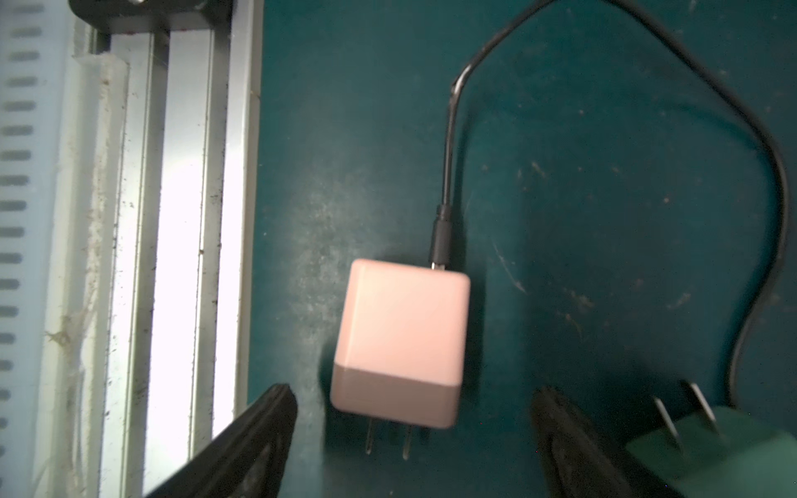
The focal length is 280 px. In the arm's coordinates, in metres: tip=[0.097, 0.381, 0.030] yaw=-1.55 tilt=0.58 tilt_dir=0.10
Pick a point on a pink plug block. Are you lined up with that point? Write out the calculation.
Pink plug block: at (401, 340)
Spot straight below the gripper: (420, 406)
Gap right in the image ≈ -0.007 m
Gap up in the image ≈ 0.021 m
Image right, in the arm's axes = (cos(yaw), sin(yaw)) = (cos(-1.55), sin(-1.55)) = (0.021, -1.000)
Image up, in the arm's axes = (-sin(yaw), cos(yaw)) = (1.000, 0.021)
Move = gap right × image right + gap up × image up = -0.007 × (0.021, -1.000) + 0.021 × (1.000, 0.021) = (0.021, 0.007) m
Goal = tip + move = (0.097, 0.381) + (0.021, 0.007) = (0.118, 0.388) m
Length of the move = √(0.021² + 0.007²) = 0.022 m
Lined up (within 0.02 m)? 0.022 ≥ 0.02, so no
